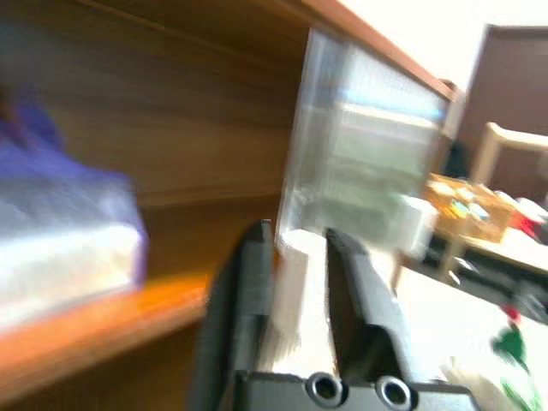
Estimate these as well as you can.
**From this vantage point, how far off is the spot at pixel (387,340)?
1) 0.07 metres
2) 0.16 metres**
1

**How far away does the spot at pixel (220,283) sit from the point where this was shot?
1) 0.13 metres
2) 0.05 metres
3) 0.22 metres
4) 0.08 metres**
4

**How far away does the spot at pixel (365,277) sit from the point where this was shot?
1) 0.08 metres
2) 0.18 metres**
1

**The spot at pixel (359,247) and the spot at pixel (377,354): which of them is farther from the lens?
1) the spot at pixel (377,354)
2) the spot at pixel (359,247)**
2

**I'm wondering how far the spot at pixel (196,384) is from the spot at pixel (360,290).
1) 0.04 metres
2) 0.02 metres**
1

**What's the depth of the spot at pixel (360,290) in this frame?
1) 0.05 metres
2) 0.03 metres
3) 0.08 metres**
3

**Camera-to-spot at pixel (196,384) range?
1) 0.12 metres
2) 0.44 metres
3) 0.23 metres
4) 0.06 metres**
4

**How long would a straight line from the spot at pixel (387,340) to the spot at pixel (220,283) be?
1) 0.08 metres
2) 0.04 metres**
2

